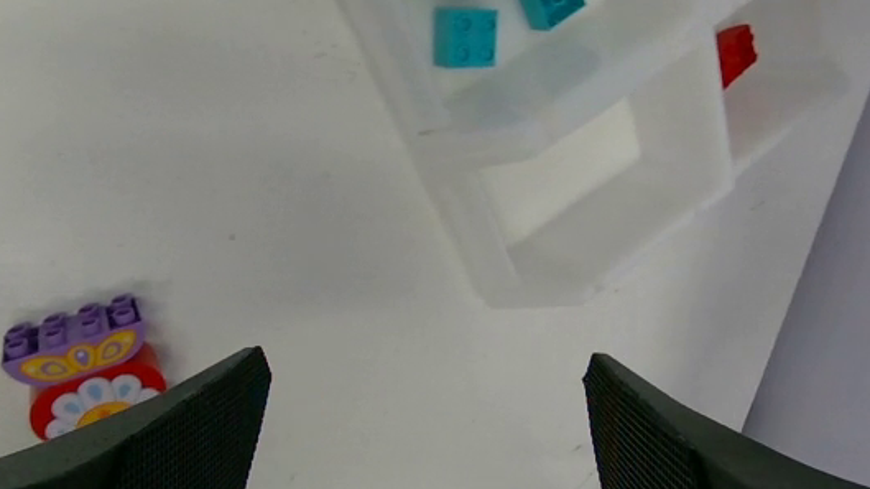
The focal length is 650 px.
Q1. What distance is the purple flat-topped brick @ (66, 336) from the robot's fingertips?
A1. 24.6 centimeters

